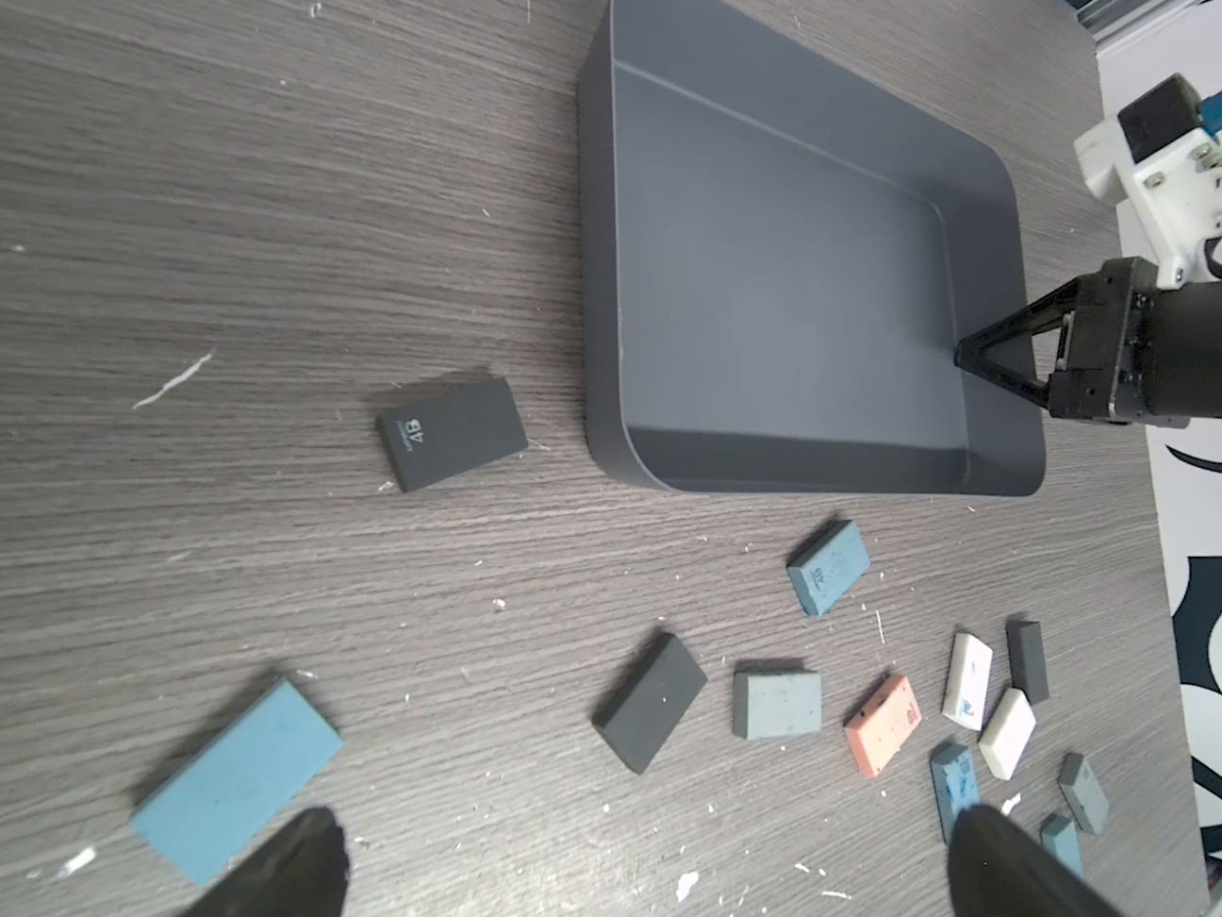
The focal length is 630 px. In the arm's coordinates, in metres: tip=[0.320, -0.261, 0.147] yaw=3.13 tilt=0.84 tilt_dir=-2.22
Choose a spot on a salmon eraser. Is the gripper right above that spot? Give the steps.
Salmon eraser: pixel (880, 724)
Going straight down, the gripper lands at: (408, 721)
Error right in the picture ≈ 0.225 m
Error up in the picture ≈ -0.018 m
Picture right, in the arm's axes = (cos(yaw), sin(yaw)) = (cos(3.13), sin(3.13)) = (-1.000, 0.012)
Picture up, in the arm's axes = (-sin(yaw), cos(yaw)) = (-0.012, -1.000)
Move = error right * picture right + error up * picture up = 0.225 * (-1.000, 0.012) + (-0.018) * (-0.012, -1.000) = (-0.225, 0.021) m
Target = tip + move = (0.320, -0.261) + (-0.225, 0.021) = (0.095, -0.240) m
Length of the move = sqrt((-0.225)^2 + 0.021^2) = 0.226 m
Lined up (within 0.02 m)? 0.226 >= 0.02, so no
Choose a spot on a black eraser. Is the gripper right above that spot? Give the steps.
Black eraser: pixel (453, 432)
Going straight down, the gripper lands at: (408, 721)
Error right in the picture ≈ 0.006 m
Error up in the picture ≈ 0.088 m
Picture right, in the arm's axes = (cos(yaw), sin(yaw)) = (cos(3.13), sin(3.13)) = (-1.000, 0.012)
Picture up, in the arm's axes = (-sin(yaw), cos(yaw)) = (-0.012, -1.000)
Move = error right * picture right + error up * picture up = 0.006 * (-1.000, 0.012) + 0.088 * (-0.012, -1.000) = (-0.007, -0.088) m
Target = tip + move = (0.320, -0.261) + (-0.007, -0.088) = (0.313, -0.349) m
Length of the move = sqrt((-0.007)^2 + (-0.088)^2) = 0.088 m
Lined up (within 0.02 m)? 0.088 >= 0.02, so no
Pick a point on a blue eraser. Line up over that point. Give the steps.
Blue eraser: pixel (239, 791)
Going straight down, the gripper lands at: (408, 721)
Error right in the picture ≈ -0.046 m
Error up in the picture ≈ -0.013 m
Picture right, in the arm's axes = (cos(yaw), sin(yaw)) = (cos(3.13), sin(3.13)) = (-1.000, 0.012)
Picture up, in the arm's axes = (-sin(yaw), cos(yaw)) = (-0.012, -1.000)
Move = error right * picture right + error up * picture up = -0.046 * (-1.000, 0.012) + (-0.013) * (-0.012, -1.000) = (0.046, 0.012) m
Target = tip + move = (0.320, -0.261) + (0.046, 0.012) = (0.366, -0.249) m
Length of the move = sqrt(0.046^2 + 0.012^2) = 0.048 m
Lined up already (within 0.02 m)? 0.048 >= 0.02, so no
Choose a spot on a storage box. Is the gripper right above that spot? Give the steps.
Storage box: pixel (784, 267)
Going straight down, the gripper lands at: (408, 721)
Error right in the picture ≈ 0.168 m
Error up in the picture ≈ 0.191 m
Picture right, in the arm's axes = (cos(yaw), sin(yaw)) = (cos(3.13), sin(3.13)) = (-1.000, 0.012)
Picture up, in the arm's axes = (-sin(yaw), cos(yaw)) = (-0.012, -1.000)
Move = error right * picture right + error up * picture up = 0.168 * (-1.000, 0.012) + 0.191 * (-0.012, -1.000) = (-0.170, -0.189) m
Target = tip + move = (0.320, -0.261) + (-0.170, -0.189) = (0.150, -0.450) m
Length of the move = sqrt((-0.170)^2 + (-0.189)^2) = 0.254 m
Lined up (within 0.02 m)? 0.254 >= 0.02, so no
